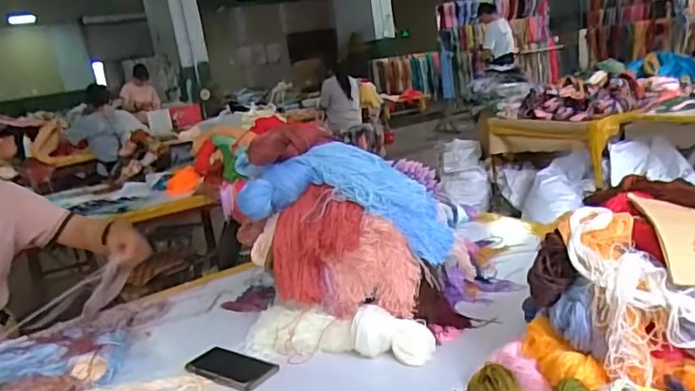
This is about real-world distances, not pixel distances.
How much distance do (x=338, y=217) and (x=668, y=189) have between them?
1.703ft

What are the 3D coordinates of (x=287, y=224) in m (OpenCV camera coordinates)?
(-0.110, 0.053, 1.055)

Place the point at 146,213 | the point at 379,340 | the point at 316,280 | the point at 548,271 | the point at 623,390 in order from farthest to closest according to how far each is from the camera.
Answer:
the point at 146,213 → the point at 316,280 → the point at 379,340 → the point at 548,271 → the point at 623,390

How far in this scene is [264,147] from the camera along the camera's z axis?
108.2cm

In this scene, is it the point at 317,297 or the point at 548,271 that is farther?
the point at 317,297

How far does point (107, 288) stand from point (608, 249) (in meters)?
0.890

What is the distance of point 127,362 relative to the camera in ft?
3.332

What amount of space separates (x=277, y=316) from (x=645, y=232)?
0.615 m

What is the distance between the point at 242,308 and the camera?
1.183m

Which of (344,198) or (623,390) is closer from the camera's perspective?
(623,390)

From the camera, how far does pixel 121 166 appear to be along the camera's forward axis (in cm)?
269.2

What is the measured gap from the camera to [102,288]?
3.591 feet

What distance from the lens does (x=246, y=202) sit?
3.519ft

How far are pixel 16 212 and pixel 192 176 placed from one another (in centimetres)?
115.4

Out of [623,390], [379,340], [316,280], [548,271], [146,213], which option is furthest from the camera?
[146,213]

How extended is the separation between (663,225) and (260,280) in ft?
2.879

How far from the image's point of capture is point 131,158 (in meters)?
2.739

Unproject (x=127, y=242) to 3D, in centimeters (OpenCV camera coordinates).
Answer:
(-45.1, 9.7, 117.2)

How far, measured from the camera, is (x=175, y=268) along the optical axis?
7.736ft

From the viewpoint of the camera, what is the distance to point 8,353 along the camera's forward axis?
3.428ft

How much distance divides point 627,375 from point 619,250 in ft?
0.484

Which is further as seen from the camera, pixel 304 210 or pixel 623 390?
pixel 304 210

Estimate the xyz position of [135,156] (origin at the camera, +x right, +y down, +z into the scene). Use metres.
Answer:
(-1.013, -0.186, 2.737)
